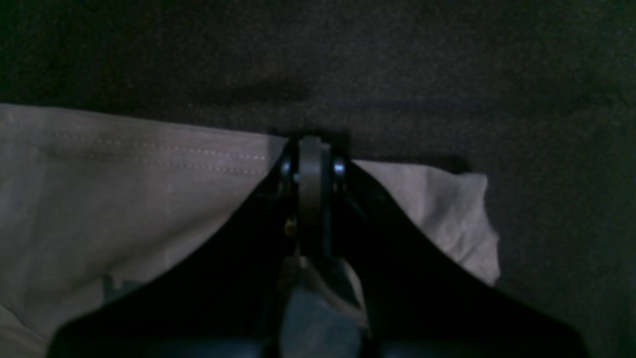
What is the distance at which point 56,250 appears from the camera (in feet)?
0.39

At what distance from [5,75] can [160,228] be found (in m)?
0.09

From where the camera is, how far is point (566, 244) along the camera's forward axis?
5.68 inches

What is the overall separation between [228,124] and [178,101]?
0.02 metres

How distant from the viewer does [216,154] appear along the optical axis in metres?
0.12

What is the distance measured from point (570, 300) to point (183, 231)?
0.21 metres

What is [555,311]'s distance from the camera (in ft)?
0.50

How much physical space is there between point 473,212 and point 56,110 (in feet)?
0.62

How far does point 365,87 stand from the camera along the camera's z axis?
0.12 meters

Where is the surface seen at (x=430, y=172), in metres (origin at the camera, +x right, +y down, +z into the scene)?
(0.052, -0.003, 0.128)

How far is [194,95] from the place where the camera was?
0.11 m

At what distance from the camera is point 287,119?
0.390ft

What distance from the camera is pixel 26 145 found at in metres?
0.11

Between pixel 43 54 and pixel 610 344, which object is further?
pixel 610 344

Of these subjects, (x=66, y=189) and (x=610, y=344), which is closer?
(x=66, y=189)

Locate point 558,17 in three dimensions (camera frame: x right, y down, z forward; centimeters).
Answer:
(10.5, -7.1, 11.7)

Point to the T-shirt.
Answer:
(124,199)
